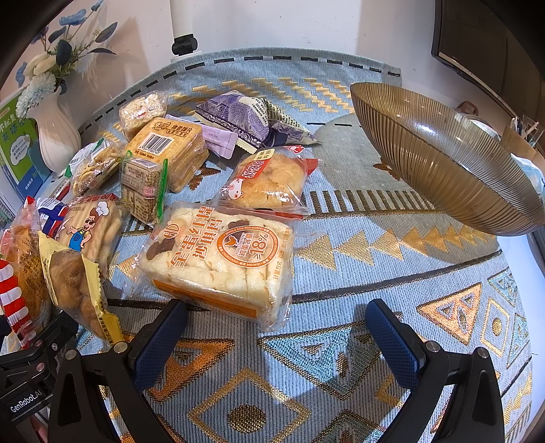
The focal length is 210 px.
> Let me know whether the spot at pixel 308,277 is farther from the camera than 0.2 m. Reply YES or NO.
NO
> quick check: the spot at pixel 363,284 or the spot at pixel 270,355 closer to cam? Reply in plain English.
Should be the spot at pixel 270,355.
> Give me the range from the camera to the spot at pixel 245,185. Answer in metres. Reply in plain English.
0.129 m, roughly.
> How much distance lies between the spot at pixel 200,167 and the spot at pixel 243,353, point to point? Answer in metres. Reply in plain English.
Straight line: 0.167 m.
